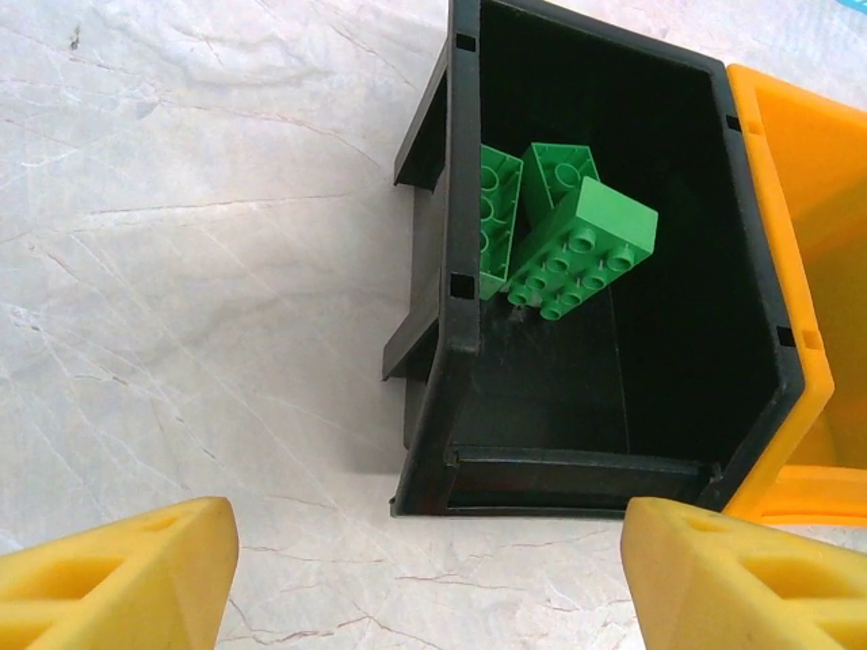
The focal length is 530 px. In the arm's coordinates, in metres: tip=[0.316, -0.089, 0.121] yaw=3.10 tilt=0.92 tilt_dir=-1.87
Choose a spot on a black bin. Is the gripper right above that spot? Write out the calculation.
Black bin: at (447, 337)
Going straight down, the gripper lands at: (330, 547)
Offset right in the image ≈ 0.013 m
Offset up in the image ≈ 0.048 m
Image right, in the arm's axes = (cos(yaw), sin(yaw)) = (cos(3.10), sin(3.10)) = (-0.999, 0.042)
Image up, in the arm's axes = (-sin(yaw), cos(yaw)) = (-0.042, -0.999)
Move = offset right × image right + offset up × image up = 0.013 × (-0.999, 0.042) + 0.048 × (-0.042, -0.999) = (-0.015, -0.047) m
New position = tip + move = (0.316, -0.089) + (-0.015, -0.047) = (0.301, -0.136) m
Distance to move = √((-0.015)² + (-0.047)²) = 0.049 m
Lined up (within 0.02 m)? 0.049 ≥ 0.02, so no
